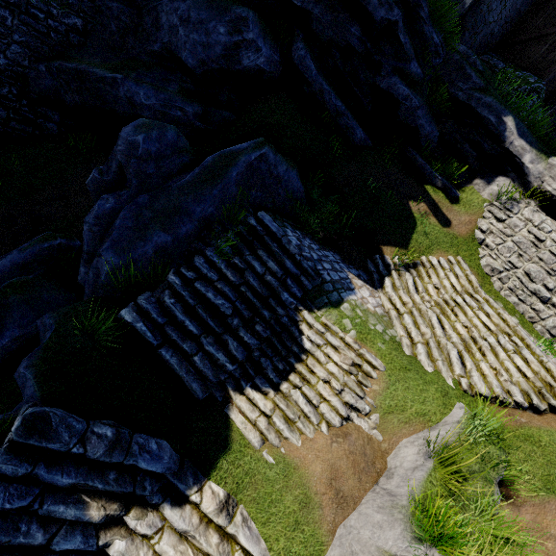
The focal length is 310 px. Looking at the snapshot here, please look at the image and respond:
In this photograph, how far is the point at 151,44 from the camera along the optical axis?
341 inches

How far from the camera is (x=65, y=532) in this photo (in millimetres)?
3808

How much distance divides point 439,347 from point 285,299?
4024 mm

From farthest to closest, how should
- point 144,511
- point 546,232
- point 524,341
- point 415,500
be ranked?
1. point 546,232
2. point 524,341
3. point 415,500
4. point 144,511

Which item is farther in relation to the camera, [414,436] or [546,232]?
[546,232]

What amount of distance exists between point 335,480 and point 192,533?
90.1 inches

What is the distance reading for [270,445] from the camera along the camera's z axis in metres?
5.33

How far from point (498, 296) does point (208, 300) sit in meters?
9.98

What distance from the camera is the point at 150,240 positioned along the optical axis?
249 inches

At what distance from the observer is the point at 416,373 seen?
6398 mm

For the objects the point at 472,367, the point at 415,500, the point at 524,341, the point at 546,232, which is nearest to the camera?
the point at 415,500

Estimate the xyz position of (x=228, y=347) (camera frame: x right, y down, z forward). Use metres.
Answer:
(-0.99, 1.39, 6.07)

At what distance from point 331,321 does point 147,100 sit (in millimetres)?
7731

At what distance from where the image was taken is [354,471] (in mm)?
5184

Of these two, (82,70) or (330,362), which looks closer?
(330,362)

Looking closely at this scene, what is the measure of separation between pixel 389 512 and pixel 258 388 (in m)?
2.83

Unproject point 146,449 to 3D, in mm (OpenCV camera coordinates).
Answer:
(-1960, 2558, 4513)

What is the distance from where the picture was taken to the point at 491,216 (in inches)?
434

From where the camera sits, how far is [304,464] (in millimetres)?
5099

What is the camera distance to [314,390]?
239 inches

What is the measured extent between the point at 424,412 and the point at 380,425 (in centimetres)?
87

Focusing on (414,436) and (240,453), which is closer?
(240,453)

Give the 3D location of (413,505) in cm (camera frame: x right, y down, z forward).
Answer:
(202, 342, 457)
